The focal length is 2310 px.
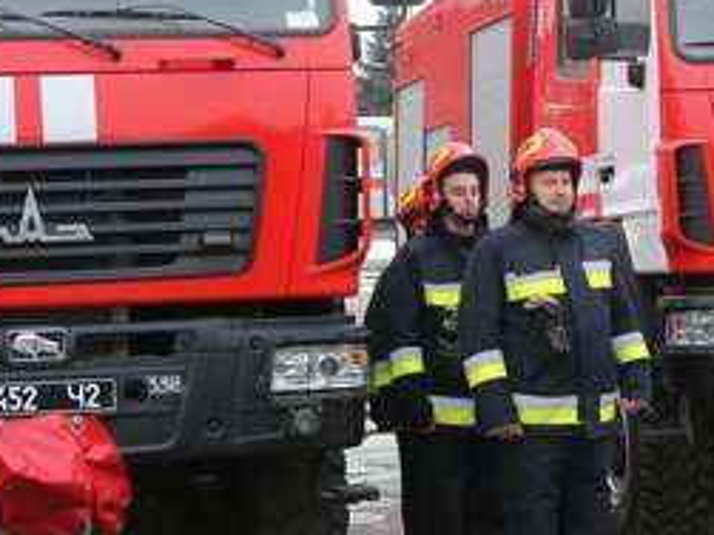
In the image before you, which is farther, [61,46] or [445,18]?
[445,18]

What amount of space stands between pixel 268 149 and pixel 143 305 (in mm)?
608

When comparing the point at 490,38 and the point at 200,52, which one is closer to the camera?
the point at 200,52

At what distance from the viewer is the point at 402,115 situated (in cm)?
1367

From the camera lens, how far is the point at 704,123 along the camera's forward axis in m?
8.58

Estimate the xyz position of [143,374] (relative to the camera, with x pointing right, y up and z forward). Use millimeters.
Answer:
(-623, -311, 6799)

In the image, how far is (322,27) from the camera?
708cm

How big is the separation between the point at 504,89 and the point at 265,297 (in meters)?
4.03

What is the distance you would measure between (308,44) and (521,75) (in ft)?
11.8

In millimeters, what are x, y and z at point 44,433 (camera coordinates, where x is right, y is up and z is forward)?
(-887, -472, 6617)

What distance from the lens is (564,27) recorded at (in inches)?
374

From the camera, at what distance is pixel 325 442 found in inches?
272

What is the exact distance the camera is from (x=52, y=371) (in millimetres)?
6767

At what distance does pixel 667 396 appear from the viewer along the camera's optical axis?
887 centimetres

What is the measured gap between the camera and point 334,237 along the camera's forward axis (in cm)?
700

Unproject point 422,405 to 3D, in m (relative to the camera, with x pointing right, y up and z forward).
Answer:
(0.21, -0.45, 7.57)

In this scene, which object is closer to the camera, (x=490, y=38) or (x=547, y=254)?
(x=547, y=254)

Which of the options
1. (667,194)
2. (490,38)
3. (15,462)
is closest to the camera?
(15,462)

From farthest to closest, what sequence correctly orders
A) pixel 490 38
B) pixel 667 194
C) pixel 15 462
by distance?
pixel 490 38 → pixel 667 194 → pixel 15 462

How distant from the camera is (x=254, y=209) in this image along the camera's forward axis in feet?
22.7

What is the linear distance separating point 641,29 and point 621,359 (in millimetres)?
1914

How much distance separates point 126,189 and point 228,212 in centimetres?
31

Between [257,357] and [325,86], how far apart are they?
2.78ft
